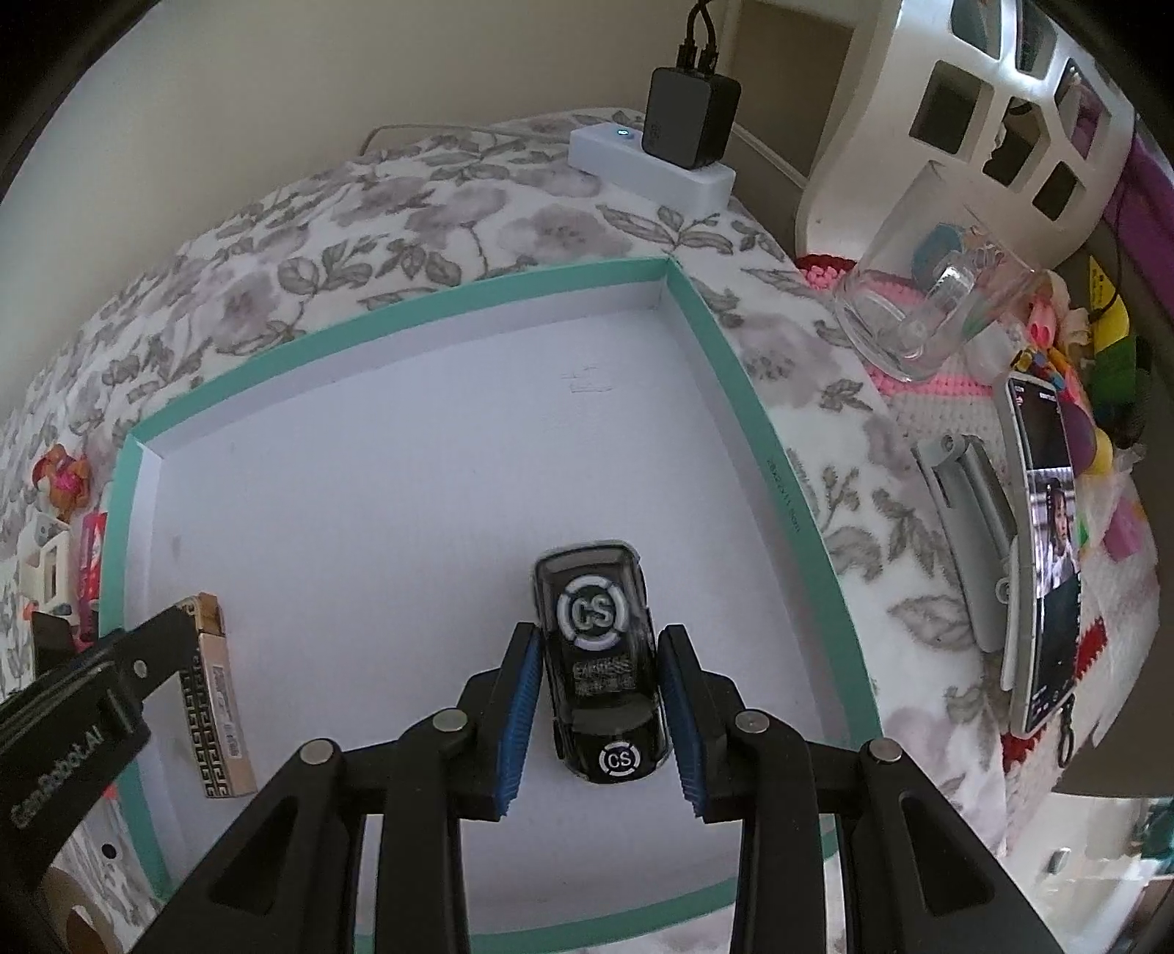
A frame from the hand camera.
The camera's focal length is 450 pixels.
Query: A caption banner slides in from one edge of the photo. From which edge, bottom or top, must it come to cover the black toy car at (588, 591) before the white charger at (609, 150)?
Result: bottom
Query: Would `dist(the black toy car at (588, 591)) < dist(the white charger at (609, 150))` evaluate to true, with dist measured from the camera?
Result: yes
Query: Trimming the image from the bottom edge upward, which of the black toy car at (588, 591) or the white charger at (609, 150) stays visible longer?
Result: the white charger
